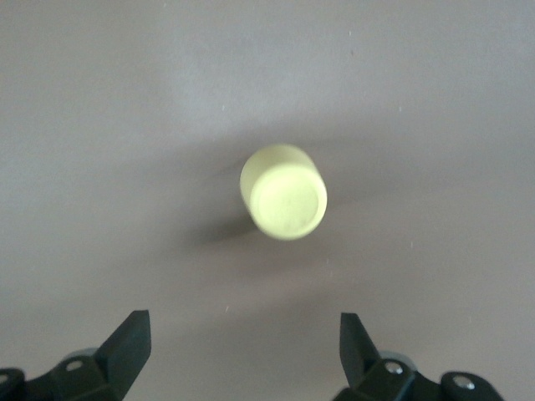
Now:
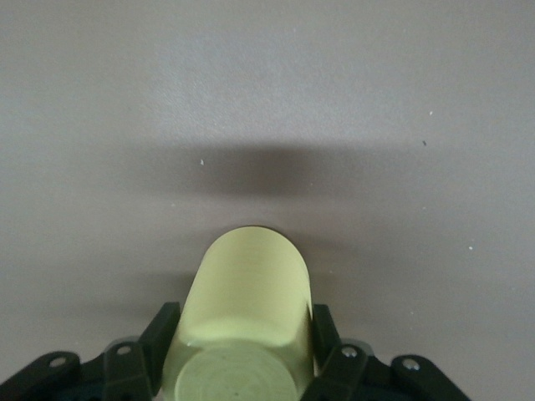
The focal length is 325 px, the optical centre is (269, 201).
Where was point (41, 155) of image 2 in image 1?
[124, 136]
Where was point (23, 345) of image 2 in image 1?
[148, 262]
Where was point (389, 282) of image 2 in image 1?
[358, 146]
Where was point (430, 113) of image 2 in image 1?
[349, 34]
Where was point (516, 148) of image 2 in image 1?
[405, 39]
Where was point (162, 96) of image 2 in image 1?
[187, 75]
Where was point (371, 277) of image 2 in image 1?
[346, 147]
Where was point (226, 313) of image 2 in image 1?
[271, 164]
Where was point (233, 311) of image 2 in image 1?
[274, 163]
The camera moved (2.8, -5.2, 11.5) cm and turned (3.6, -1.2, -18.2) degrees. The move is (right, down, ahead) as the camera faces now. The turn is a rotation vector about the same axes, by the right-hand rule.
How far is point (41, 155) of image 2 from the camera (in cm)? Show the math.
In image 1: (124, 136)
Lens distortion: small
With the camera's turn undone = (124, 136) rotated by (-3.6, 1.2, 18.2) degrees = (158, 117)
Shift in x = 158 - 41 = 117 px
Pixels from centre = 158 - 269 = -111 px
Depth = (focal length * move right - pixels from centre * move ahead) / shift = (325 * 2.8 - (-111) * 11.5) / 117 = (910 - (-1276.5)) / 117 = 2186.5 / 117 = 18.7 cm
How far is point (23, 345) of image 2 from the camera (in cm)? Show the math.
In image 1: (148, 262)
Lens distortion: small
With the camera's turn undone = (148, 262) rotated by (-3.6, 1.2, 18.2) degrees = (138, 242)
Shift in x = 138 - 23 = 115 px
Pixels from centre = 138 - 269 = -131 px
Depth = (focal length * move right - pixels from centre * move ahead) / shift = (325 * 2.8 - (-131) * 11.5) / 115 = (910 - (-1506.5)) / 115 = 2416.5 / 115 = 21.0 cm
